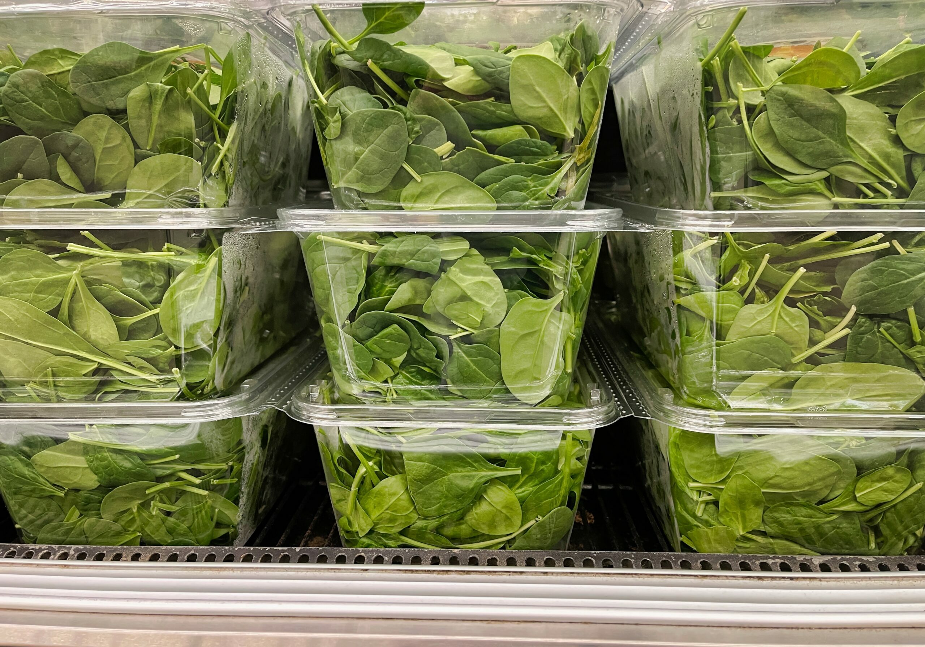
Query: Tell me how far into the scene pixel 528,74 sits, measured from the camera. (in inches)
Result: 13.4 in
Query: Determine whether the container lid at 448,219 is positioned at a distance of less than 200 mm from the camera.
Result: no
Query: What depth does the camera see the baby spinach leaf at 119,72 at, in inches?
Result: 14.0 in
